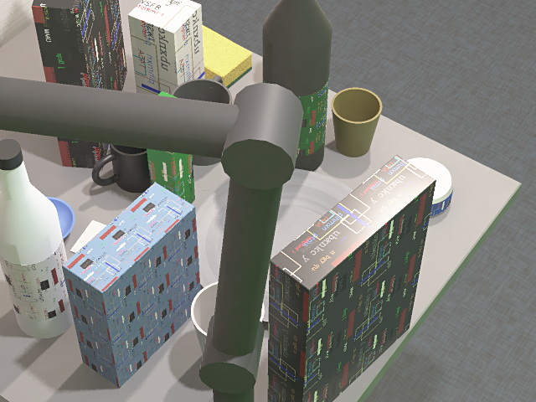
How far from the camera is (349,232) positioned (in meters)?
1.14

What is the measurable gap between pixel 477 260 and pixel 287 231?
3.211ft

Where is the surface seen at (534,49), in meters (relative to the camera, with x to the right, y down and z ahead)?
(0.670, -0.380, 2.806)

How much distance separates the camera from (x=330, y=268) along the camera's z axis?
1105 mm

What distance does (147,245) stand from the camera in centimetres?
123.0

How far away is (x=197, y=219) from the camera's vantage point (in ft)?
4.87

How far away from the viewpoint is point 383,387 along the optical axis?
2.17 metres

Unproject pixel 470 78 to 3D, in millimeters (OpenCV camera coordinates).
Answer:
(495, -300, 2736)

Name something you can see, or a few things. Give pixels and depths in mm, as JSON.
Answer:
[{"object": "cup", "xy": [355, 110], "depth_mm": 1585}]

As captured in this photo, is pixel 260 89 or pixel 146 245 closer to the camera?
pixel 260 89

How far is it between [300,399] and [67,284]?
28.8 centimetres

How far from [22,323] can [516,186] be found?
692mm

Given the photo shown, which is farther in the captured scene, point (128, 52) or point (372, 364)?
point (128, 52)

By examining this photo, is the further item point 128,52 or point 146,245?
point 128,52

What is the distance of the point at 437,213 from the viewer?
4.944 ft

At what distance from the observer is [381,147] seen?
5.236ft

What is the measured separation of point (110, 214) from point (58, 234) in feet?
0.78

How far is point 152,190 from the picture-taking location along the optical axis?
1.28 m
